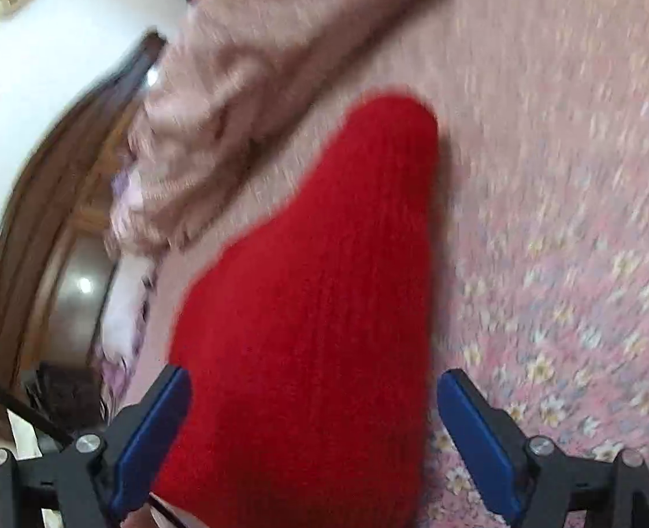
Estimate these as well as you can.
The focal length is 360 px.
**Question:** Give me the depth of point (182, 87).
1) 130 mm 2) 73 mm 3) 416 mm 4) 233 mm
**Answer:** 3)

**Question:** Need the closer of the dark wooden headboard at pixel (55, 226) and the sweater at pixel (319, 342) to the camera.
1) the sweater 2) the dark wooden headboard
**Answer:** 1)

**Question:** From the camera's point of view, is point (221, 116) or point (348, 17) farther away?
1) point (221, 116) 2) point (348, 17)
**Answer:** 1)

